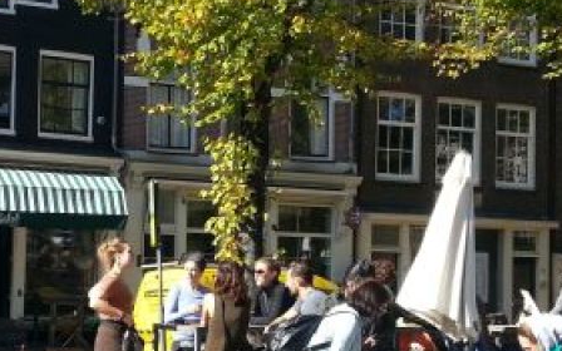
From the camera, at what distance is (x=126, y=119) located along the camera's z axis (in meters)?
28.2

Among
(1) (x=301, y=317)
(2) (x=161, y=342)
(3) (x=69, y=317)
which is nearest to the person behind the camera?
(1) (x=301, y=317)

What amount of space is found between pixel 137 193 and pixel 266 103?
12.5 m

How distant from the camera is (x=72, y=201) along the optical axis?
87.7 ft

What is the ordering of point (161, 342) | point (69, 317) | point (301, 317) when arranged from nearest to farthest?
1. point (301, 317)
2. point (161, 342)
3. point (69, 317)

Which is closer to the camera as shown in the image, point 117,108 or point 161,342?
point 161,342

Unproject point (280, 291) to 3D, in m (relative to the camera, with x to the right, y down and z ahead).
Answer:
(-0.01, 1.18, 13.59)

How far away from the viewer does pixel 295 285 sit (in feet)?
39.7

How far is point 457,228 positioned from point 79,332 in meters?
13.5

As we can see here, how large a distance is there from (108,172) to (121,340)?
1664cm

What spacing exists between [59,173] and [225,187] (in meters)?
12.1

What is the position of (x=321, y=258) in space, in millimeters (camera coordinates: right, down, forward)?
(936, 1926, 30922)

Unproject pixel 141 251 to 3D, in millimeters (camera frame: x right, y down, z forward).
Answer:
(-2965, 1611, 28142)

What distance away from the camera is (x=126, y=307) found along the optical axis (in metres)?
11.6

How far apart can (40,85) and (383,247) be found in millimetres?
9376

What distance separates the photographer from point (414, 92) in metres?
32.0

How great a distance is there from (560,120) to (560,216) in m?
2.41

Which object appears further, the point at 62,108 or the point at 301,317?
the point at 62,108

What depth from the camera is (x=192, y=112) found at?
1661 centimetres

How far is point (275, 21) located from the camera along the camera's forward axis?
1486 cm

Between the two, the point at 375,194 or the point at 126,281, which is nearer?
the point at 126,281

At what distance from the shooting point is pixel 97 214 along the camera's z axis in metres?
26.9

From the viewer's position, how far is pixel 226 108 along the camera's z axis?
15.5m
